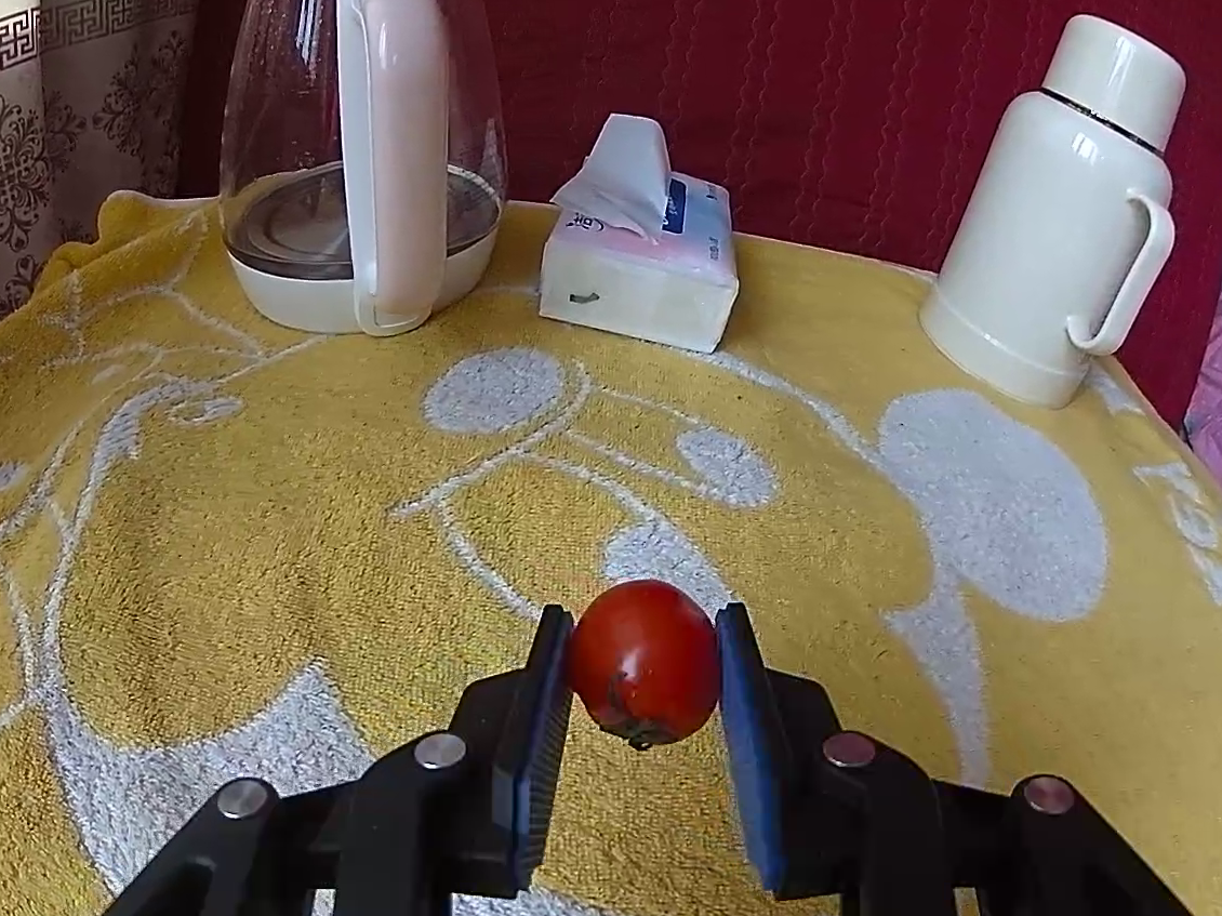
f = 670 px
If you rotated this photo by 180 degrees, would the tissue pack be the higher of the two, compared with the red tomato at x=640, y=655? no
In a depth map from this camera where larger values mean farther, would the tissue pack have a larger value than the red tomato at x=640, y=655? yes
